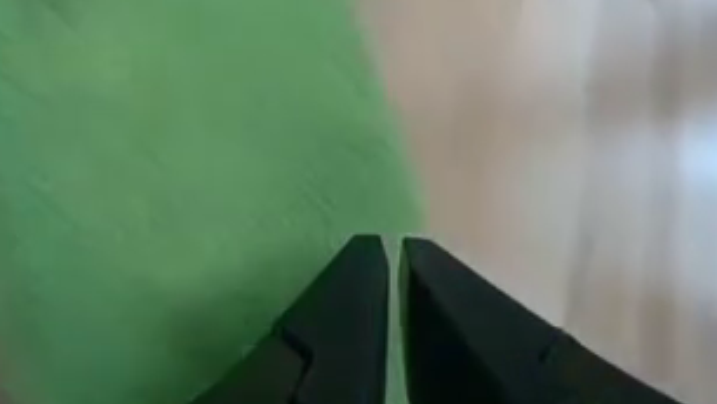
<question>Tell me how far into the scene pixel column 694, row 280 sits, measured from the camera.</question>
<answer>around 27.9 cm</answer>
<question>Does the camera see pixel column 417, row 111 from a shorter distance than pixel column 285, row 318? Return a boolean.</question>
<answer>false</answer>
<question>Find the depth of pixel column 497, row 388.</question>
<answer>around 6.6 cm</answer>
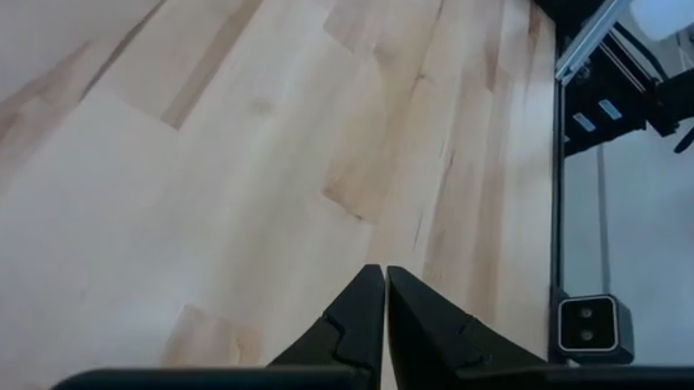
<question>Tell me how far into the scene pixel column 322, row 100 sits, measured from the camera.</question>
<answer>around 27.9 cm</answer>
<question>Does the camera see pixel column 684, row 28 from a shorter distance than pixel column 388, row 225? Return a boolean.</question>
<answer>false</answer>
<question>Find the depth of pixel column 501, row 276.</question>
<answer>around 32.4 cm</answer>
